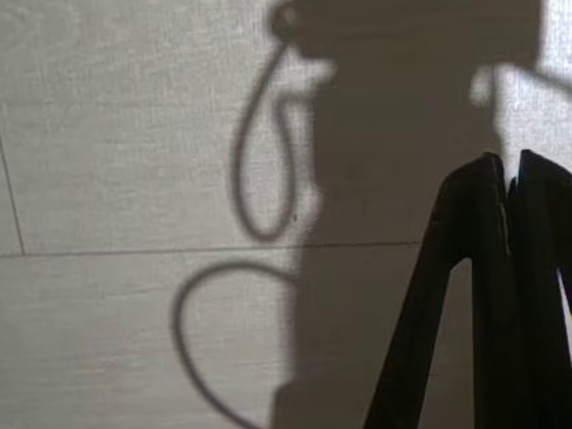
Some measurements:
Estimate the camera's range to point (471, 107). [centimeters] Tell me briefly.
Roughly 48.4 cm from the viewpoint.

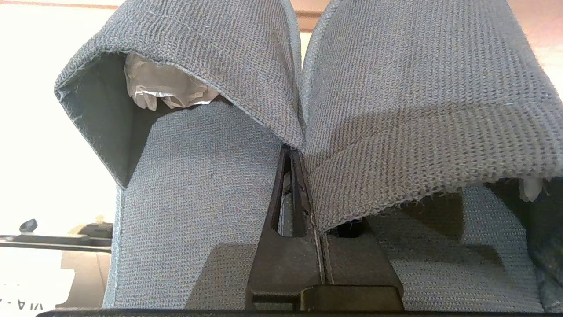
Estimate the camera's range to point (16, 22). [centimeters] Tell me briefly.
Roughly 61.4 cm from the viewpoint.

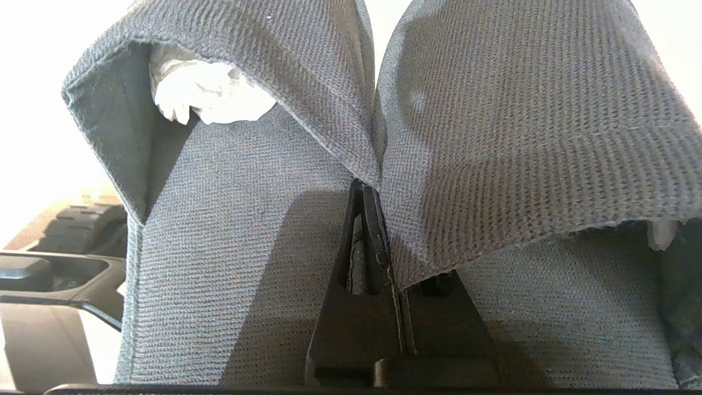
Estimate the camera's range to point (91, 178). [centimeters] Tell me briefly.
Roughly 50.0 cm from the viewpoint.

